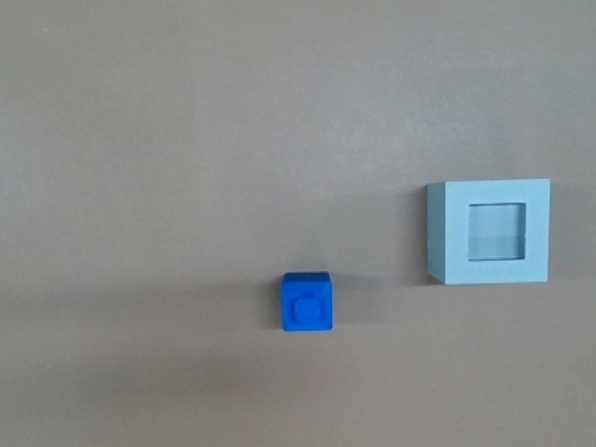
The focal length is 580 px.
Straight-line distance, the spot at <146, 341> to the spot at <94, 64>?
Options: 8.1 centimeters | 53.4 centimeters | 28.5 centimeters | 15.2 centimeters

28.5 centimeters

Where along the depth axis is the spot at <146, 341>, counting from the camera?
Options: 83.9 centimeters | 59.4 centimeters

59.4 centimeters

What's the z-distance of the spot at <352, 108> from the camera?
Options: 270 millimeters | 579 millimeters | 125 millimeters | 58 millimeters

579 millimeters

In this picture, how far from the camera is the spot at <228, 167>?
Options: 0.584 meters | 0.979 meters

0.584 meters

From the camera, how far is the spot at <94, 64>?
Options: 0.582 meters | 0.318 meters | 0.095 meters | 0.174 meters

0.582 meters

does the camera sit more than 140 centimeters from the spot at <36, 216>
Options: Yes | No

No

